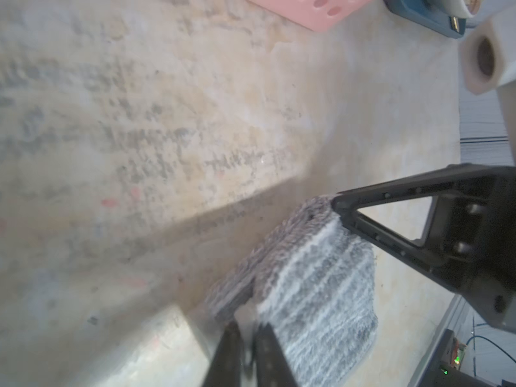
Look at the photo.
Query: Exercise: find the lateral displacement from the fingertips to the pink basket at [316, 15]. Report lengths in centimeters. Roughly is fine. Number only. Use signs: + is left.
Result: -5
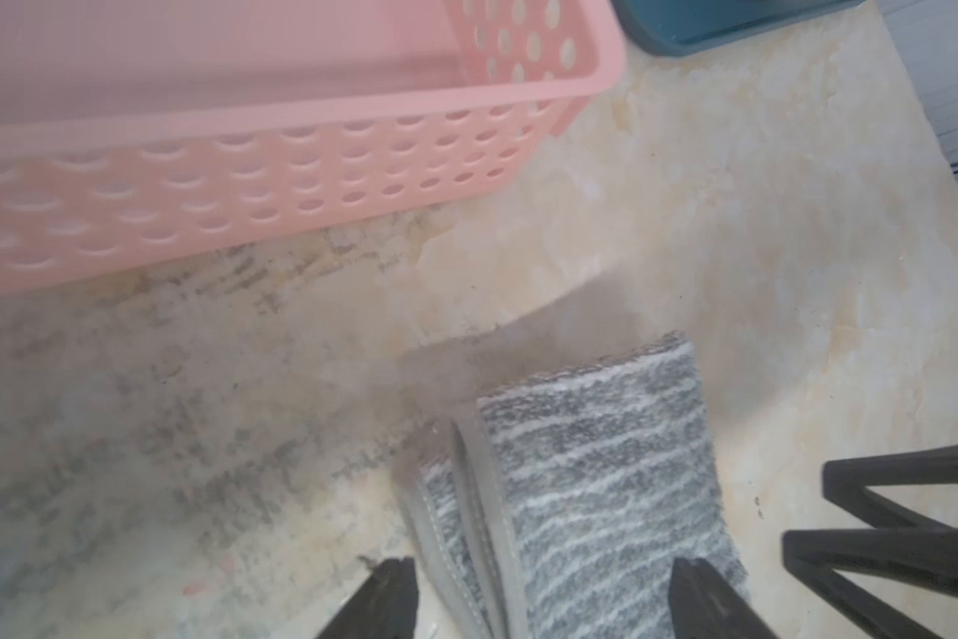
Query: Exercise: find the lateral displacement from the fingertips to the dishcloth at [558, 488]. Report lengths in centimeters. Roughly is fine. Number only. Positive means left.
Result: -1
